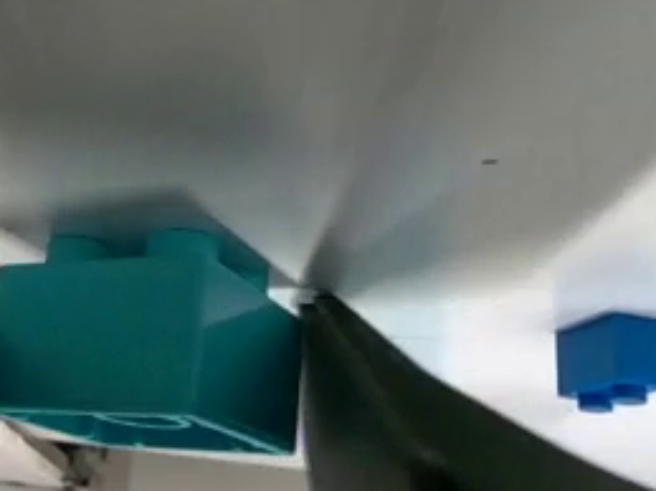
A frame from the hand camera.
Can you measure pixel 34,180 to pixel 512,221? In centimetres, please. 5.2
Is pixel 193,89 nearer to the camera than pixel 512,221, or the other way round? pixel 193,89
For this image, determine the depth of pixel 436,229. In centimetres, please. 11.6
